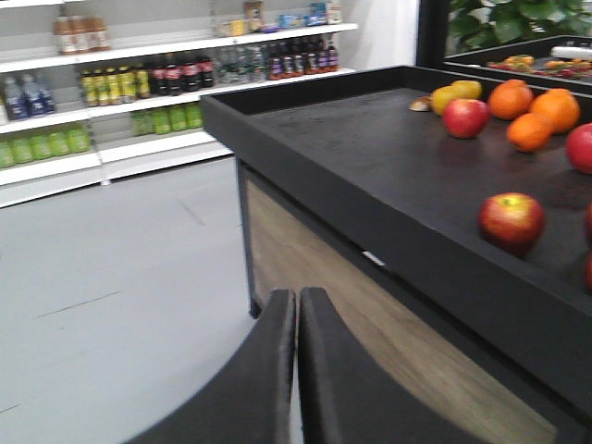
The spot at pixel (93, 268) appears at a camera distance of 1.93 metres.
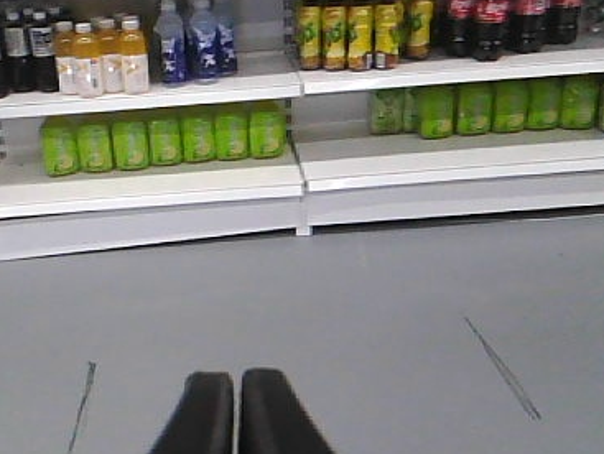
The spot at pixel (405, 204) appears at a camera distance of 2.30 metres.
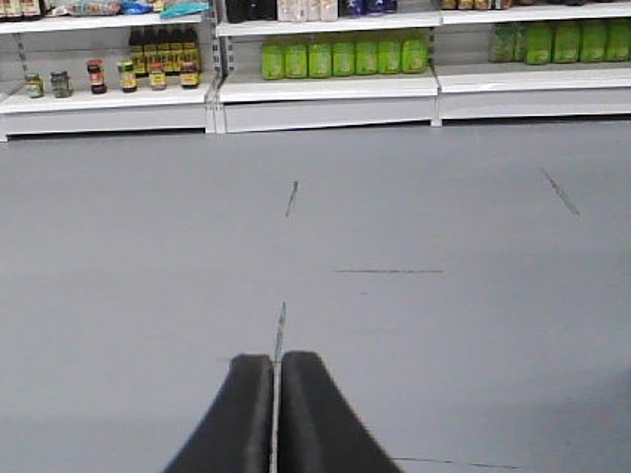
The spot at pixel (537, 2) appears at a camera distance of 3.04 metres.
